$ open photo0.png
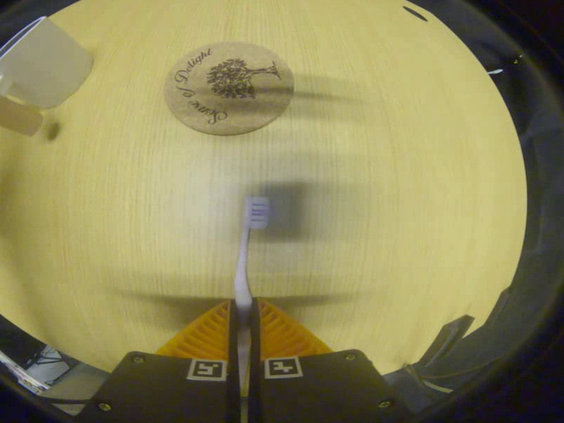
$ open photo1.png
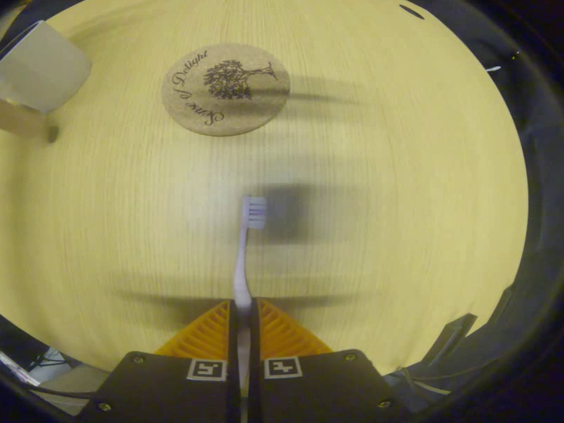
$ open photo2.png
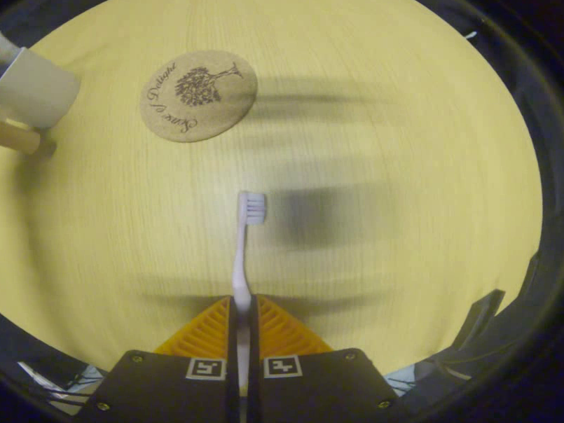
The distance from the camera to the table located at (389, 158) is 6.5 inches.
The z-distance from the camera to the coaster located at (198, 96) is 6.1 inches.
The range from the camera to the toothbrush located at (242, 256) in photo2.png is 6.1 inches.
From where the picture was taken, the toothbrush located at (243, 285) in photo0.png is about 5.7 inches away.
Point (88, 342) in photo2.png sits 6.1 inches from the camera.
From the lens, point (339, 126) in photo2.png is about 6.4 inches away.
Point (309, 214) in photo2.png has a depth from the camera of 6.4 inches.
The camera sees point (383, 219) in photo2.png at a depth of 6.5 inches.
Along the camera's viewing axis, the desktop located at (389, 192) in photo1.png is 6.8 inches out.
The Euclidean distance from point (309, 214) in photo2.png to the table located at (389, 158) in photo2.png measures 3.3 inches.
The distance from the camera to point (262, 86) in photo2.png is 6.4 inches.
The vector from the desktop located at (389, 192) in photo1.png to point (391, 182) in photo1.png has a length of 0.4 inches.
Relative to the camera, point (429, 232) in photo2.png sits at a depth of 6.6 inches.
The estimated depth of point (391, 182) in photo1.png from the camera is 6.8 inches.
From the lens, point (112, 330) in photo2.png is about 6.1 inches away.
